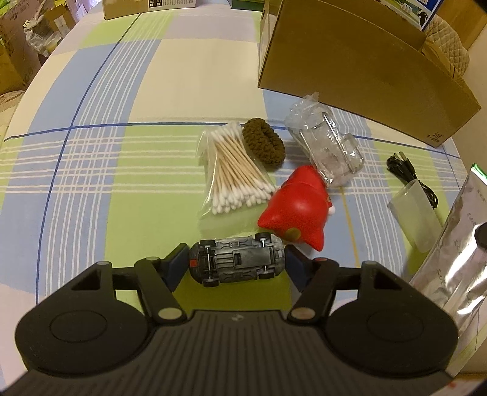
Tell me how long the toy car at pixel x=239, y=259 is, end to end. (in metres) A rough figure will do. Tell me briefly. It measures roughly 0.06 metres.
How much jaw opening does the toy car at pixel x=239, y=259 require? (in metres) A rough figure will do. Tell me briefly. It's about 0.03 metres across.
Using depth, how far is the toy car at pixel x=239, y=259 from the cardboard box at pixel x=369, y=63? (in metres) A rough figure will do. Tell me briefly. Approximately 0.23 metres.
distance camera the cardboard box at pixel x=369, y=63
(in metres) A rough figure will do. Tell me briefly. 0.18 metres or so.
